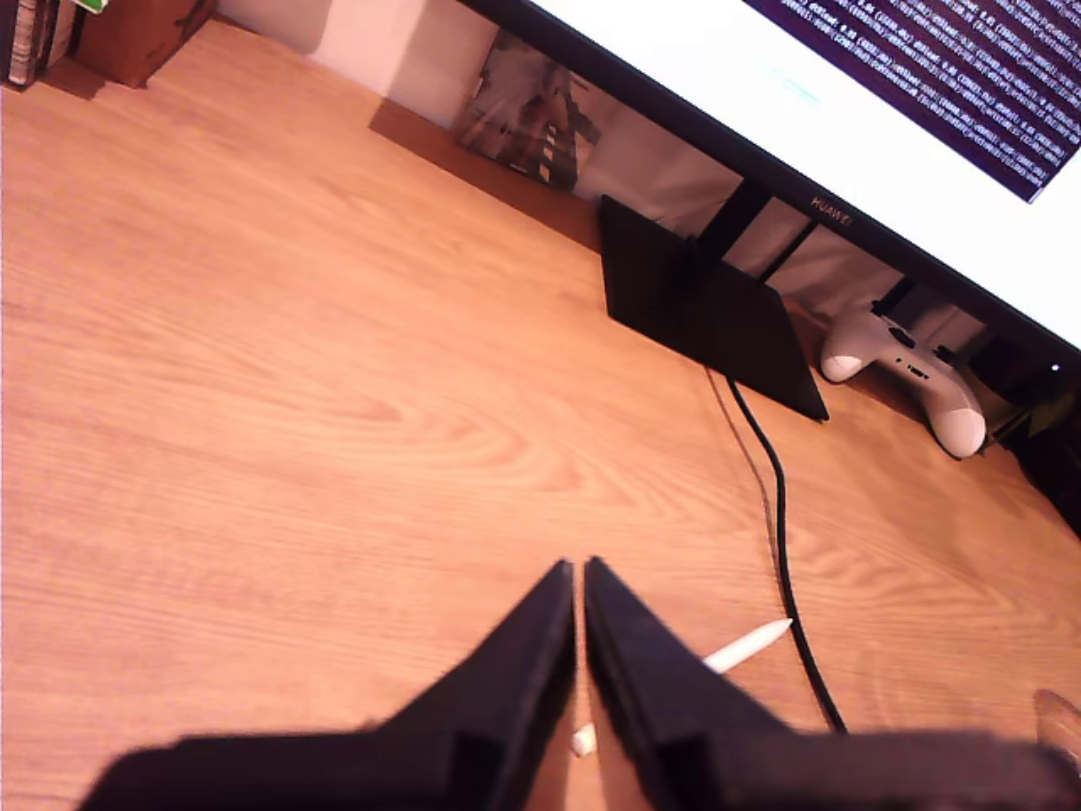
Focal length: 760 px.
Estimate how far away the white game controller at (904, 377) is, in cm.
62.7
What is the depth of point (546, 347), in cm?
42.4
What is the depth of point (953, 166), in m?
0.471
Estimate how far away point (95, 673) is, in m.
0.194
